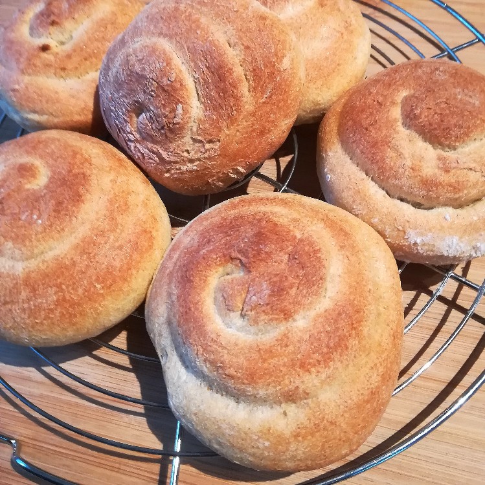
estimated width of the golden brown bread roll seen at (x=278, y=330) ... 100mm
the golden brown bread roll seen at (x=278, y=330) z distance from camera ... 215mm
